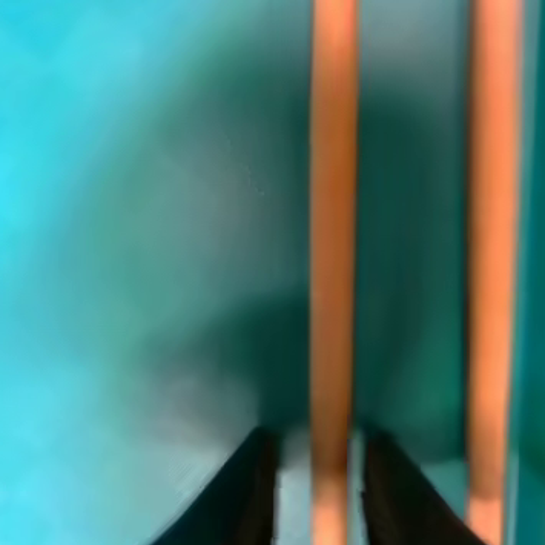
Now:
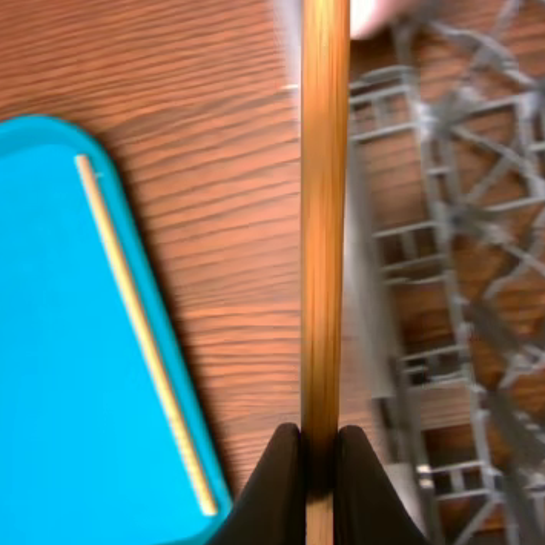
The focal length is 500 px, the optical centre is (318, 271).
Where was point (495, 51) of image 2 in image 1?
out of view
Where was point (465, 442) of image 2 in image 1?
out of view
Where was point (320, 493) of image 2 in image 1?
moved
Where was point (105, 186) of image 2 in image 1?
out of view
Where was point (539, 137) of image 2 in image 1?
out of view
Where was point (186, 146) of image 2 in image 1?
out of view
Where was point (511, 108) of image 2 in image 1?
out of view
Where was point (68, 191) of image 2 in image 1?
out of view
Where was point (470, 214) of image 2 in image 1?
out of view
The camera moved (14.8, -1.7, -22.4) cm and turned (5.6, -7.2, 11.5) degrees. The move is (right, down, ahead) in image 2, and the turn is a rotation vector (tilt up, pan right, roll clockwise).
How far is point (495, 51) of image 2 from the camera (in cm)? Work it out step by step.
In image 1: out of view, so can't triangulate
Depth ≈ 25.9 cm
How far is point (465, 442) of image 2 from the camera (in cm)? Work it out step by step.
In image 1: out of view, so can't triangulate
Depth ≈ 29.7 cm
